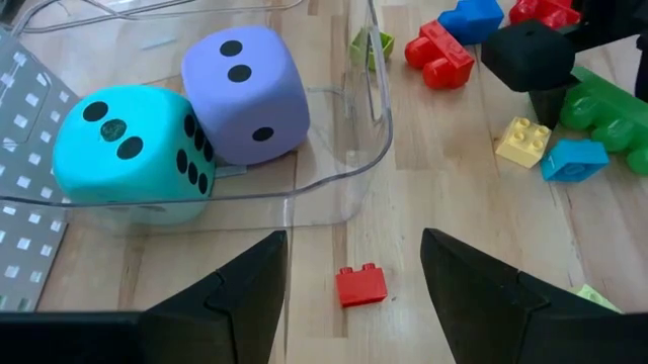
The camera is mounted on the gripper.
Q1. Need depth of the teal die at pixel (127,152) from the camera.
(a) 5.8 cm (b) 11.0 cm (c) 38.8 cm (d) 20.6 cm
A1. (d) 20.6 cm

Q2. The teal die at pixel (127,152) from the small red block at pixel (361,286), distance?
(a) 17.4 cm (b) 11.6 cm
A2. (a) 17.4 cm

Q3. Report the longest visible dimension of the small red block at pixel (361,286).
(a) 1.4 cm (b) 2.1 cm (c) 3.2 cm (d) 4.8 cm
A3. (c) 3.2 cm

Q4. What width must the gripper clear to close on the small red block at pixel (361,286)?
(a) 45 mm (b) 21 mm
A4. (b) 21 mm

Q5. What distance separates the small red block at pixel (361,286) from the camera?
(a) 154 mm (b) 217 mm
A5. (b) 217 mm

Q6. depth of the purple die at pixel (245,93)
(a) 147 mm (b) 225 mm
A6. (b) 225 mm

